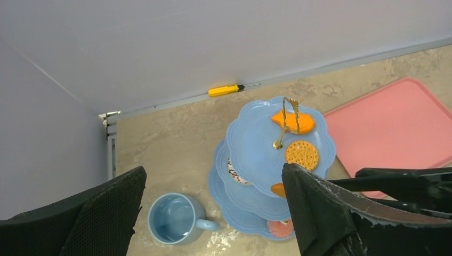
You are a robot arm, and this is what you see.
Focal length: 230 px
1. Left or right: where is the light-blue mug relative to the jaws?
Left
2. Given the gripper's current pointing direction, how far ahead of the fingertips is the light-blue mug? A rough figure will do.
0.10 metres
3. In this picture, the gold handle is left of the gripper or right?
Right
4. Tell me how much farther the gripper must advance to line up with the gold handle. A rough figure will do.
0.19 metres
